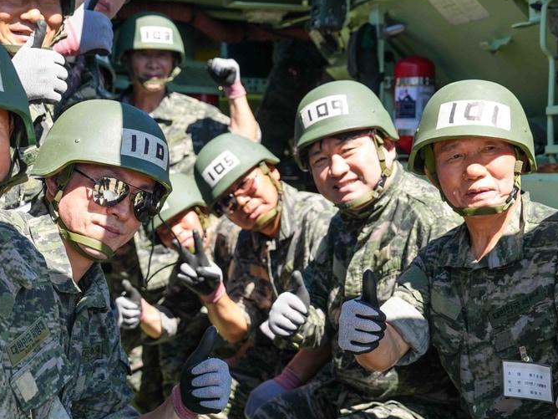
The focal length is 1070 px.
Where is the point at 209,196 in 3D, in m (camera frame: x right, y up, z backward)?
(-0.31, 0.06, -4.75)

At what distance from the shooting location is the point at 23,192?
3955mm

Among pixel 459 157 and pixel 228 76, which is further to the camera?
pixel 228 76

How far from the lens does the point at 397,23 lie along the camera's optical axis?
20.8ft

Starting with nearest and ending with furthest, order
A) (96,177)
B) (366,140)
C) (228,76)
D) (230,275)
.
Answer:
1. (96,177)
2. (366,140)
3. (230,275)
4. (228,76)

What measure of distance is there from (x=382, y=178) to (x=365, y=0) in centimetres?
251

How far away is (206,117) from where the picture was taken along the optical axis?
20.4 feet

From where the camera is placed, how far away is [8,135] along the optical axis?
2.43m

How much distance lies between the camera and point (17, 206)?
154 inches

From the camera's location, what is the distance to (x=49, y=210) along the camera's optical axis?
343cm

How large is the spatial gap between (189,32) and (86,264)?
435 centimetres

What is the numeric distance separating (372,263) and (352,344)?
34.3 inches

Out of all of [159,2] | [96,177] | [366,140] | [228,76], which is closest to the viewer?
[96,177]

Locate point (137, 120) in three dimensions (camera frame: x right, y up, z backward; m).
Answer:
(-0.44, 0.28, -3.36)

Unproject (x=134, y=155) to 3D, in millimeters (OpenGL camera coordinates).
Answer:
(-443, 166, -3279)

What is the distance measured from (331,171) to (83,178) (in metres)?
1.17

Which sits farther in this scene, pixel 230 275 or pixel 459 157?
pixel 230 275

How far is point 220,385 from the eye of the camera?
295 centimetres

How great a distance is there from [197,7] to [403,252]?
3.79 m

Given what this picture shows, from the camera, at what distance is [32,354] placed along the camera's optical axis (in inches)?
94.8

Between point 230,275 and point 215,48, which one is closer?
point 230,275

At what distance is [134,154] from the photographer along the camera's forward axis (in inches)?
129

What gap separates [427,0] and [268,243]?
74.2 inches
